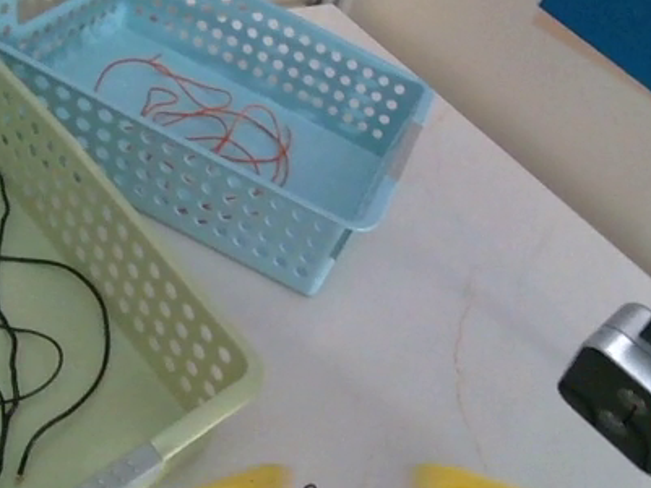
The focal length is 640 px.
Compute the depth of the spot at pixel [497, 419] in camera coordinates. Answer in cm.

42.5 cm

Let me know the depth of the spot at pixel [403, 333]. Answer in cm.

44.9 cm

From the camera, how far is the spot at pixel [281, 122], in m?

0.560 m

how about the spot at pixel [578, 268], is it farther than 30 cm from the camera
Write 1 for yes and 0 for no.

1

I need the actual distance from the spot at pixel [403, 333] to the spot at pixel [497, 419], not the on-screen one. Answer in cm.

8.6 cm

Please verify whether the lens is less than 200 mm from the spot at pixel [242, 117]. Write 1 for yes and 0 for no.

0

